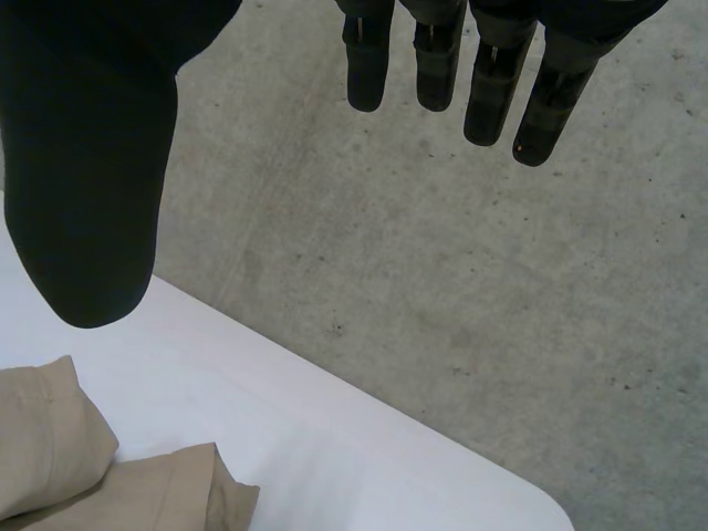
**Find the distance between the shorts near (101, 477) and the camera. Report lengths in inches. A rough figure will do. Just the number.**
13

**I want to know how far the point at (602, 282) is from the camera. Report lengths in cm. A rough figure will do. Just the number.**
64

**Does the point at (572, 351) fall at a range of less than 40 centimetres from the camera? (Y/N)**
N

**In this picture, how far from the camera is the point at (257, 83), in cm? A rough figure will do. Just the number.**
71

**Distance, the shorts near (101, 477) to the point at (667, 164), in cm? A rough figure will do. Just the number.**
76

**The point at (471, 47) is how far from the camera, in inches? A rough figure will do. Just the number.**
25

